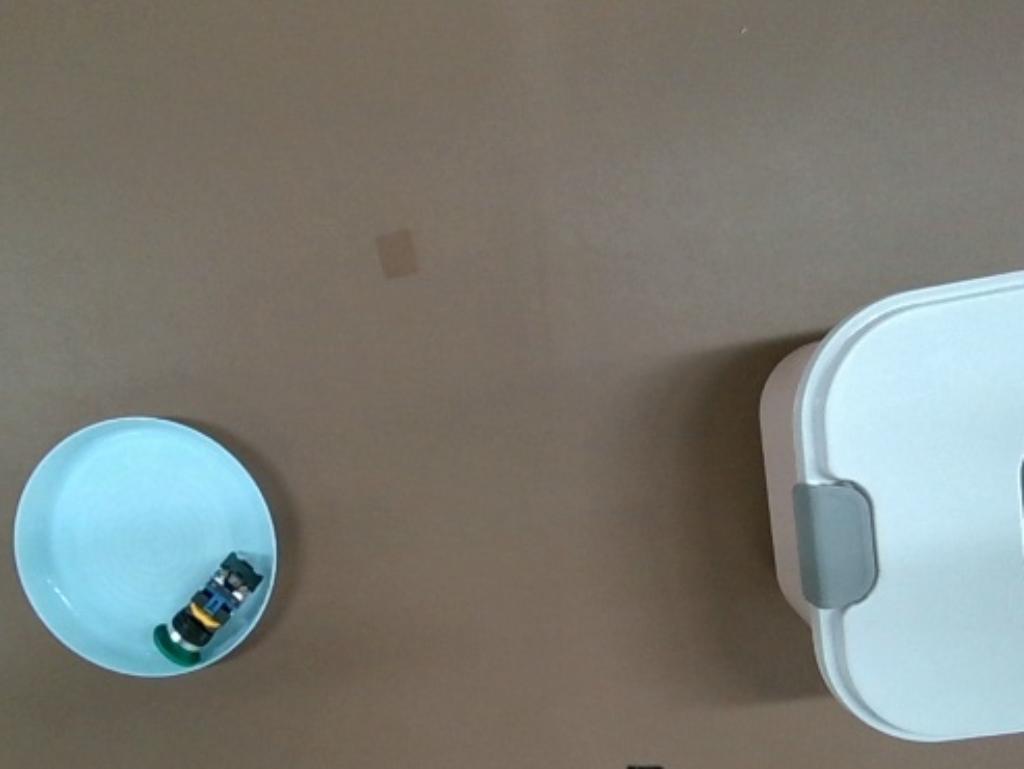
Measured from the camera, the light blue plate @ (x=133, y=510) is 57.1cm away.
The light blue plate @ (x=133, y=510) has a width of 18.6cm.
